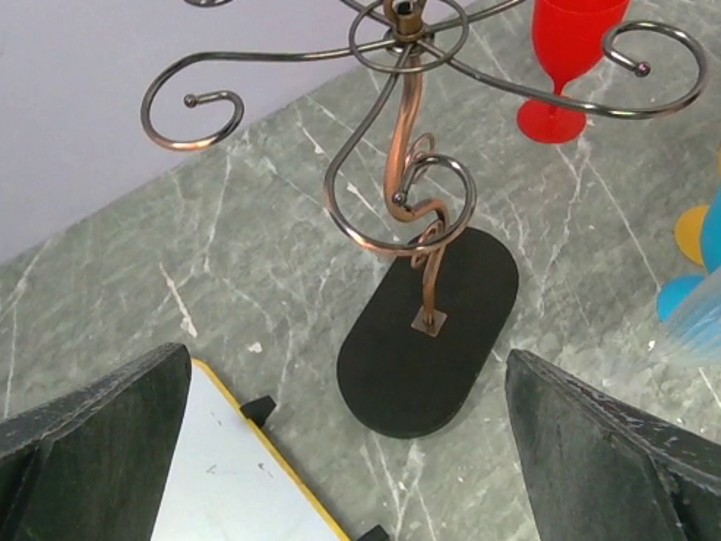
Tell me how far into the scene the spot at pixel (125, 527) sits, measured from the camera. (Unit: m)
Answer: 0.110 m
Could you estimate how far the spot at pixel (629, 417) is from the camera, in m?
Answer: 0.099 m
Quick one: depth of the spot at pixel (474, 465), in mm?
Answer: 471 mm
